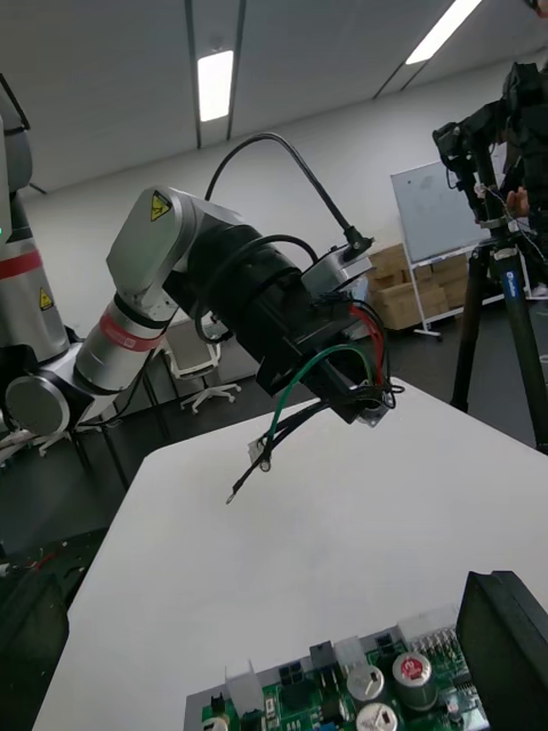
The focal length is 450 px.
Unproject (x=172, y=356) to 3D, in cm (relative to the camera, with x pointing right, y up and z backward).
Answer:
(-96.1, 9.9, -456.5)

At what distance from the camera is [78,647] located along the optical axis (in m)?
0.540

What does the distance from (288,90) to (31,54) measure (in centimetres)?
233.0

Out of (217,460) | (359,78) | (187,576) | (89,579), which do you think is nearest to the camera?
(187,576)

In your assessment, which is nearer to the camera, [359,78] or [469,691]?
[469,691]

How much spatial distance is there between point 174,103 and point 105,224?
5.274 ft

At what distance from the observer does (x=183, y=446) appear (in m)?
1.227

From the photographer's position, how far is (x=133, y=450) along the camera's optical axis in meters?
3.872

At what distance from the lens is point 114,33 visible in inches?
114.61

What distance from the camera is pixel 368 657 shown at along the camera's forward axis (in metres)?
0.230

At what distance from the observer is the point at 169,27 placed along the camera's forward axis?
9.879 feet

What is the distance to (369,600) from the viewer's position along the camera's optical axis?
18.72 inches

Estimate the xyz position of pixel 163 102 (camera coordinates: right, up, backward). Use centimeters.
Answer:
(-90.3, 230.2, -386.9)

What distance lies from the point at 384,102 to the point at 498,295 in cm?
254.4

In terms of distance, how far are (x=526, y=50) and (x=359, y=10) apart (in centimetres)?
293.3

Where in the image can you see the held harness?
(299, 418)

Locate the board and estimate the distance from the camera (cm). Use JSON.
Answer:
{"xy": [343, 692], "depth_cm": 21.9}

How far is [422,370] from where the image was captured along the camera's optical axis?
3684 mm

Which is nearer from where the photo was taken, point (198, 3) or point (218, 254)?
point (218, 254)
